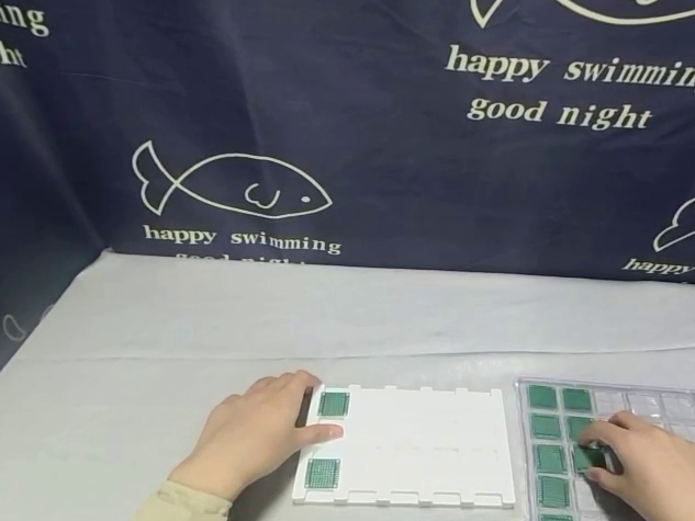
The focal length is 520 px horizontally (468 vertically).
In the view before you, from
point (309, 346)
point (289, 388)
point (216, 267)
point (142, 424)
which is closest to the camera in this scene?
point (289, 388)

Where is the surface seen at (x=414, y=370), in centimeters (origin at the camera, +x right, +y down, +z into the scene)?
(7.4, 13.6, 56.5)

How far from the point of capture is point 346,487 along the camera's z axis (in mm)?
466

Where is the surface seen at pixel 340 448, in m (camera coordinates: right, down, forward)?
(-0.006, 0.200, 0.495)

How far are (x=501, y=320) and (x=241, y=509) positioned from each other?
36.1 cm

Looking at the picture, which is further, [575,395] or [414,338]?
[414,338]

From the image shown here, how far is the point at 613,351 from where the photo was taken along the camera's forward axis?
22.63 inches

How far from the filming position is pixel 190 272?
732mm

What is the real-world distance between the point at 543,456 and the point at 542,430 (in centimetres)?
3.3

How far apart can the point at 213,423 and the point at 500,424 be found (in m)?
0.27

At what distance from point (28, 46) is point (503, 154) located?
0.49 meters

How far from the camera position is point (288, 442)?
1.469 ft

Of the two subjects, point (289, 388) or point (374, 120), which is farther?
point (374, 120)

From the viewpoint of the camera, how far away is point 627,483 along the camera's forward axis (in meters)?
0.39

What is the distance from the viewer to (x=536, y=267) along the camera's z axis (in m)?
0.66

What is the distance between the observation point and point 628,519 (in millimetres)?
429

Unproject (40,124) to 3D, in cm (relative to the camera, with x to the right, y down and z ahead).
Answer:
(-33.6, -16.8, 64.1)

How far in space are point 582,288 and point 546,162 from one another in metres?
0.22

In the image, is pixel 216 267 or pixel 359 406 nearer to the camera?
pixel 359 406

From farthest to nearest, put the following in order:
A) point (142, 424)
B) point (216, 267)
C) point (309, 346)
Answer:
1. point (216, 267)
2. point (309, 346)
3. point (142, 424)

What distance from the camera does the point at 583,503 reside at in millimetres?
440

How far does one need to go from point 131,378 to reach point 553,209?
1.694 feet

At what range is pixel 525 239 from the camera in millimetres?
622
